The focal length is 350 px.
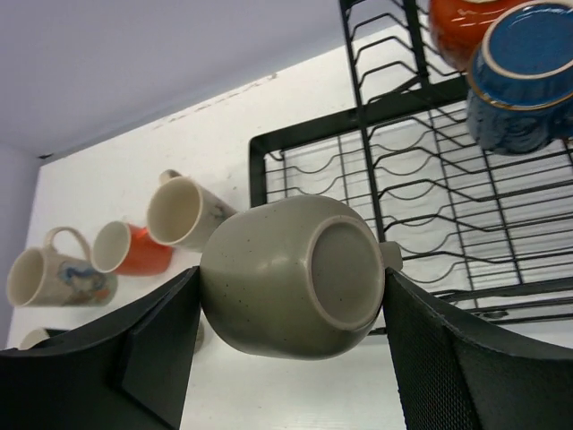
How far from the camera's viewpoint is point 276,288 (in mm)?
107

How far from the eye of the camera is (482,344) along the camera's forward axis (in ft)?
0.219

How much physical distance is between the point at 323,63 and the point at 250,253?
0.552m

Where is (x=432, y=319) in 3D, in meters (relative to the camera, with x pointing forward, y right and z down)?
(0.090, 0.036, 0.025)

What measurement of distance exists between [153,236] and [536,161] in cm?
47.3

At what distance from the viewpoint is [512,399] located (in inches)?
2.34

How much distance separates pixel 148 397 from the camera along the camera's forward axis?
9.0cm

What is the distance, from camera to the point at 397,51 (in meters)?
0.537

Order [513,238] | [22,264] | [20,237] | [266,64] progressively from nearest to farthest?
1. [513,238]
2. [22,264]
3. [266,64]
4. [20,237]

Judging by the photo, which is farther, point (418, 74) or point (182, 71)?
point (182, 71)

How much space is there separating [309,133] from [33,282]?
19.85 inches

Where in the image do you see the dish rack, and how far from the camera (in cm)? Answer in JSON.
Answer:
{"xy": [260, 143], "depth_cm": 52.4}

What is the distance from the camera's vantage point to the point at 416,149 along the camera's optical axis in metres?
0.461

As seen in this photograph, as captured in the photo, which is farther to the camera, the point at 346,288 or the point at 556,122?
the point at 556,122

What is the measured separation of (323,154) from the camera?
1.700ft

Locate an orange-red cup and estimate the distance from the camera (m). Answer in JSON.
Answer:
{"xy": [456, 21], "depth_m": 0.236}

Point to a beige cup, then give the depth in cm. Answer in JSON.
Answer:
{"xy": [269, 269], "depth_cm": 10.9}

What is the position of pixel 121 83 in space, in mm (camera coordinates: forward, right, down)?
(682, -337, -267)

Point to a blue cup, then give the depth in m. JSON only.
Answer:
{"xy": [523, 54], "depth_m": 0.185}

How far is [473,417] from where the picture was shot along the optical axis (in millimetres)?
72

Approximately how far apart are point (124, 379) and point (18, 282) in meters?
0.628
